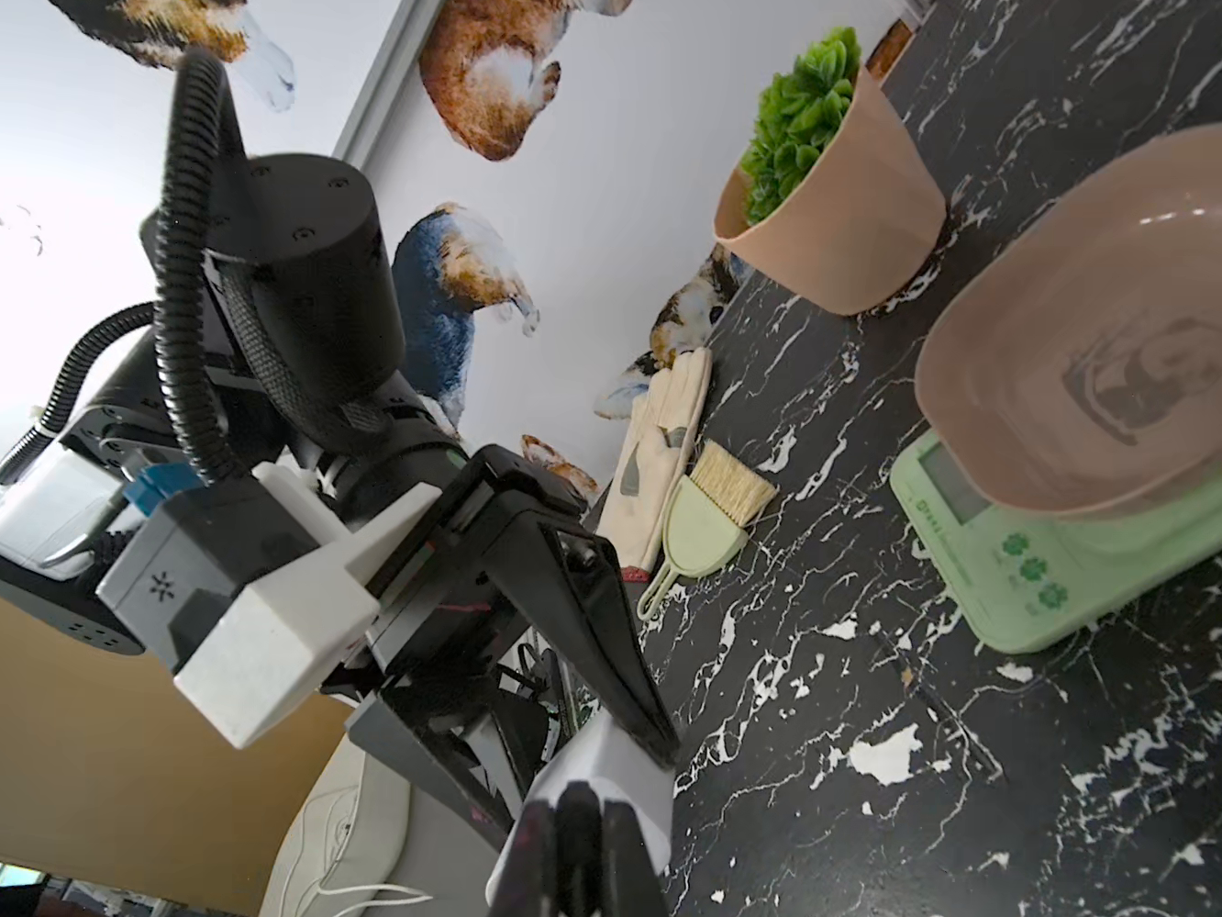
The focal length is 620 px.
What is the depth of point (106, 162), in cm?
61.2
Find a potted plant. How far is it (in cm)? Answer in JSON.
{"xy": [830, 208], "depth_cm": 41.0}
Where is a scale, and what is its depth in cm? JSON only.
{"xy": [1038, 572], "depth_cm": 27.4}
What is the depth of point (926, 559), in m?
0.348
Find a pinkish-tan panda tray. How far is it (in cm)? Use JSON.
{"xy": [1216, 285], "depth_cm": 24.7}
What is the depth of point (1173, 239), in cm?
26.2
